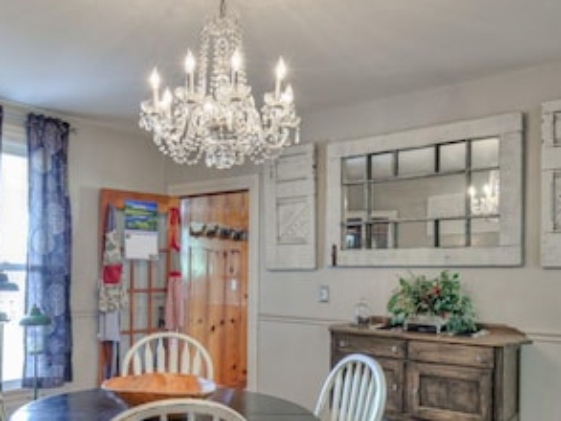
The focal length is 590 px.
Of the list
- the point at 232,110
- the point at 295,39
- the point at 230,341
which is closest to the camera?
the point at 232,110

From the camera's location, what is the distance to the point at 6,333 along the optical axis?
4.05m

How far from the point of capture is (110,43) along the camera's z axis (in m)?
3.16

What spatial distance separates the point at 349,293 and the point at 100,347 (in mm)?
2025

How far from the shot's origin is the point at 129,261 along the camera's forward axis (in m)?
4.84

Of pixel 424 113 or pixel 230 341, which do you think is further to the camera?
pixel 230 341

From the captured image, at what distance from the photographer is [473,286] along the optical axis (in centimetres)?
386

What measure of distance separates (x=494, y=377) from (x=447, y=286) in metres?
0.63

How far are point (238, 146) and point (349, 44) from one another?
3.73 feet

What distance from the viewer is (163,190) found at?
5.34m

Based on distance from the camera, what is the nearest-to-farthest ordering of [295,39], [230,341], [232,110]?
1. [232,110]
2. [295,39]
3. [230,341]

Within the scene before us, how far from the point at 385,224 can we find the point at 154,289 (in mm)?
2086

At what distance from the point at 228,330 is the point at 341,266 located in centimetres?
213

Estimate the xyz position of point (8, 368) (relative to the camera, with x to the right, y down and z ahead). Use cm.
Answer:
(-200, 116, 405)

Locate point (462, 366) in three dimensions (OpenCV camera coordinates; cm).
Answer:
(99, 87, 335)

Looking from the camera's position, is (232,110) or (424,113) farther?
(424,113)

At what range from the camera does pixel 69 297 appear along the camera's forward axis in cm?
438

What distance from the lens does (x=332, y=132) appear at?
450 centimetres

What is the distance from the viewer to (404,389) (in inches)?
137

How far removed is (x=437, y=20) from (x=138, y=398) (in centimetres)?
223

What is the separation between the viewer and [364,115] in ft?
14.4

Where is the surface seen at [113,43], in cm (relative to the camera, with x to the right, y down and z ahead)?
(-89, -87, 316)

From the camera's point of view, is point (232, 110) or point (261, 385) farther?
point (261, 385)
